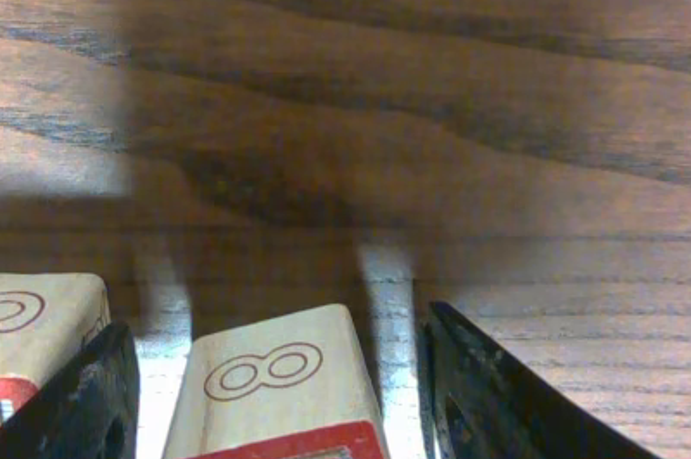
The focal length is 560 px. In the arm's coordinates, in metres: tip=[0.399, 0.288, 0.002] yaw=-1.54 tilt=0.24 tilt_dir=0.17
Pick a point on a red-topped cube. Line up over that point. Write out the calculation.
Red-topped cube: at (270, 394)
Spot straight below the gripper: (262, 363)
Error right in the image ≈ 0.001 m
Error up in the image ≈ 0.004 m
Image right, in the arm's axes = (cos(yaw), sin(yaw)) = (cos(-1.54), sin(-1.54)) = (0.031, -1.000)
Image up, in the arm's axes = (-sin(yaw), cos(yaw)) = (1.000, 0.031)
Move = error right × image right + error up × image up = 0.001 × (0.031, -1.000) + 0.004 × (1.000, 0.031) = (0.004, -0.001) m
Goal = tip + move = (0.399, 0.288) + (0.004, -0.001) = (0.403, 0.287) m
Distance to move = √(0.004² + (-0.001)²) = 0.004 m
Already lined up (within 0.02 m)? 0.004 < 0.02, so yes
